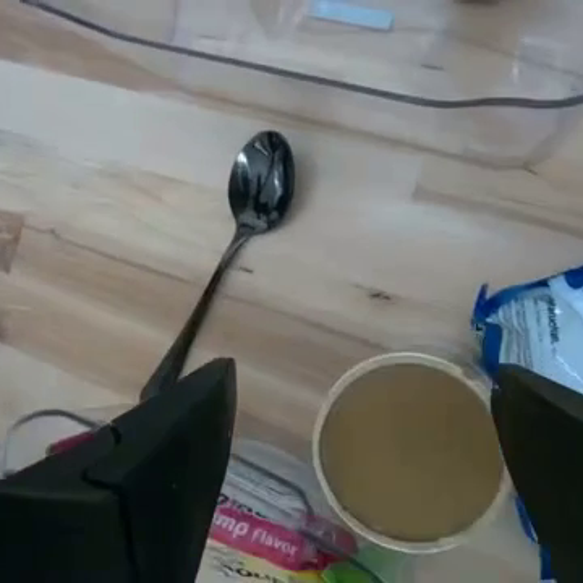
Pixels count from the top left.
**is it lined up with the dark spoon within 0.019m or not
A: Yes
B: No**
B

**What left-right shift would put the TCP in line with the tan-lidded round cup, in m?**
0.019m to the right

**gripper pushed 0.1m where it points... still short of the tan-lidded round cup?
A: No
B: Yes**
A

**How far forward along the gripper's axis does the dark spoon sit relative to the gripper's fingertips?
A: 0.271m
B: 0.114m
C: 0.175m
D: 0.074m**
C

